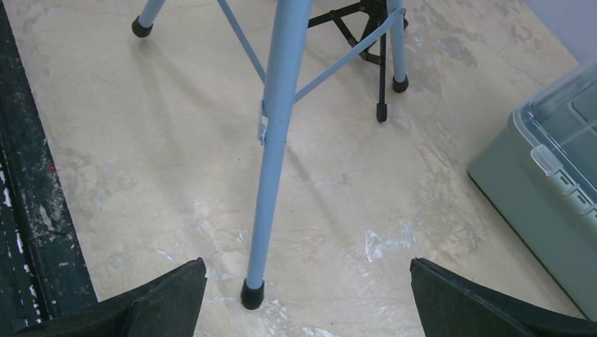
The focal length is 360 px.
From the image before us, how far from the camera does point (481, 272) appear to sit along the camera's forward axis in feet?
1.177

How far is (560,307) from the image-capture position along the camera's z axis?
13.94 inches

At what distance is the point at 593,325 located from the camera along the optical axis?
2.66 inches

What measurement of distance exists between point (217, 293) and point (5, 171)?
0.226 m

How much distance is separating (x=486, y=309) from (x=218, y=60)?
0.406 metres

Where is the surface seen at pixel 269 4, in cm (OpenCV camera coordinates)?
(-3.8, -21.8, 48.0)

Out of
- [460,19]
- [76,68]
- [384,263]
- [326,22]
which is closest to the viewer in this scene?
[384,263]

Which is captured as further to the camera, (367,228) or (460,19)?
(460,19)

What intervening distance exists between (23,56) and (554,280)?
61.9 centimetres

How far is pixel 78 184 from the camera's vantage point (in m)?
0.341

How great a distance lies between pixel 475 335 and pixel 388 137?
0.344m

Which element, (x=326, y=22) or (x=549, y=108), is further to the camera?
(x=326, y=22)

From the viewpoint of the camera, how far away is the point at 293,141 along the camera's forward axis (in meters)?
0.395

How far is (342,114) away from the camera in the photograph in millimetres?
420

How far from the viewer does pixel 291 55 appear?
0.198 metres

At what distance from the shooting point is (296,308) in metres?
0.319

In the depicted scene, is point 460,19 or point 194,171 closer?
point 194,171

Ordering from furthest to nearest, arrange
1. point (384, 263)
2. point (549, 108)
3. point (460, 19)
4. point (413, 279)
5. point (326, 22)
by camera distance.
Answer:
point (460, 19), point (326, 22), point (384, 263), point (549, 108), point (413, 279)

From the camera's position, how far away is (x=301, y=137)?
398 mm

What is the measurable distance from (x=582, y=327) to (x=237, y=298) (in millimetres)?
288

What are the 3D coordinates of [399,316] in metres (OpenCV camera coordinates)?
(0.096, 0.141, 0.328)

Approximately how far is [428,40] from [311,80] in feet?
0.633

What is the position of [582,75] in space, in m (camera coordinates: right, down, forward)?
(0.223, -0.073, 0.269)
